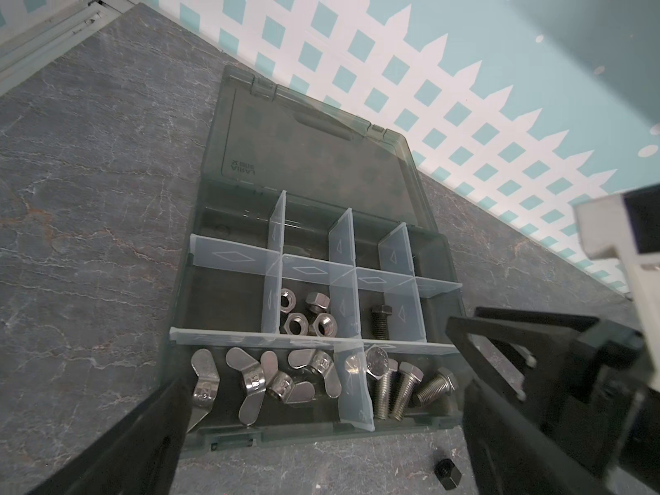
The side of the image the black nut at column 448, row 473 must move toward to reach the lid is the left.
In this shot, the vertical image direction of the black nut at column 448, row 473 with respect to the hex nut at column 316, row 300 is down.
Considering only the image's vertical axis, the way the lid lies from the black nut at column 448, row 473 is up.
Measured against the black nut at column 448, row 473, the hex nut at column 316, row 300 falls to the left in the image.
